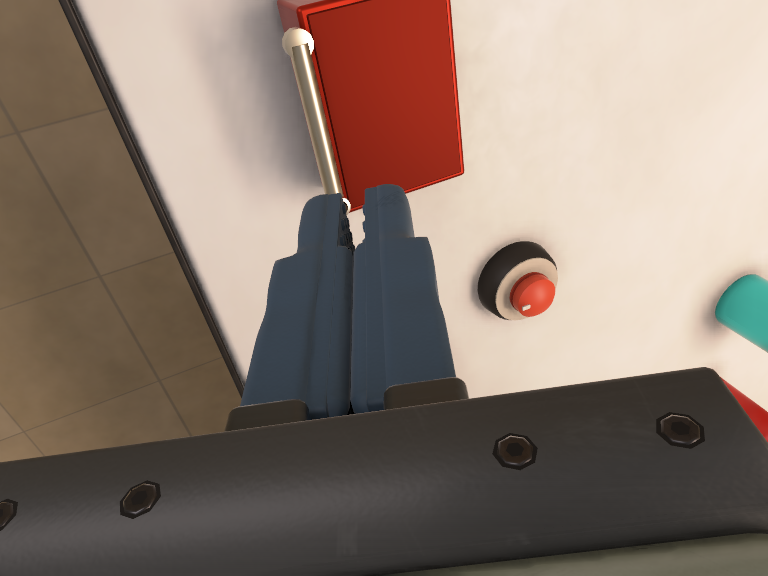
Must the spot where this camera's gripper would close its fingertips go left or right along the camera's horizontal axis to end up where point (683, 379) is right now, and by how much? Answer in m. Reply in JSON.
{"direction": "right", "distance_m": 0.041}

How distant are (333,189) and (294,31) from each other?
12.8 cm

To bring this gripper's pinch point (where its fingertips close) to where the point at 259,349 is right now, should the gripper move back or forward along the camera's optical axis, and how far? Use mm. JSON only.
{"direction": "back", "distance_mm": 56}

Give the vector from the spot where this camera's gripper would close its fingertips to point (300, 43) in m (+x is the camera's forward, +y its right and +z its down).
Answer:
(0.255, -0.056, -0.167)

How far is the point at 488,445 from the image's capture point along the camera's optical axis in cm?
6.2

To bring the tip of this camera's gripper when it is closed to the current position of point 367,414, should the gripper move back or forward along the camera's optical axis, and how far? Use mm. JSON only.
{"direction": "back", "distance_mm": 84}

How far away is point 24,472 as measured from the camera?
0.070 metres

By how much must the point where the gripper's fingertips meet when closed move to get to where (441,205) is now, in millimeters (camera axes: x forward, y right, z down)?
(492, 73, -82)

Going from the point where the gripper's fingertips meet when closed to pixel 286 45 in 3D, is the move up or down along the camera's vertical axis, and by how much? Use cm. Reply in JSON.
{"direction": "up", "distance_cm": 16.4}

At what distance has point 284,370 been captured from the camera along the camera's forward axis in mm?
91

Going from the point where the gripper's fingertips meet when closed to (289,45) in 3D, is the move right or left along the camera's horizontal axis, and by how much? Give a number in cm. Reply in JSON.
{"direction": "left", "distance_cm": 6.4}

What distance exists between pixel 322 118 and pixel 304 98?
0.021 m

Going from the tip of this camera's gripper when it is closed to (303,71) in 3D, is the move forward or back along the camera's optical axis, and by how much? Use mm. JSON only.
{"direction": "forward", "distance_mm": 264}

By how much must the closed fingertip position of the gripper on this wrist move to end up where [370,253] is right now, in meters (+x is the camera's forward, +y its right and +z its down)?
(-0.035, 0.003, 0.007)

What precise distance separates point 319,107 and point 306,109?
1.0 centimetres

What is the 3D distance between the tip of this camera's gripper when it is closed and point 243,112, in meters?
0.406

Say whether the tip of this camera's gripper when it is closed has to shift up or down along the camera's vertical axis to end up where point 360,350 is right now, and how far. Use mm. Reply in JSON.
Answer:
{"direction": "down", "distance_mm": 26}

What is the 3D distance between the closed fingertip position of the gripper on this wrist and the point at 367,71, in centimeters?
34.4

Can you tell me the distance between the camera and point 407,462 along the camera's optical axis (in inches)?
2.43

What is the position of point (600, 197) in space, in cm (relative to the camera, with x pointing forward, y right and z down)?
(73.4, 28.9, -12.1)
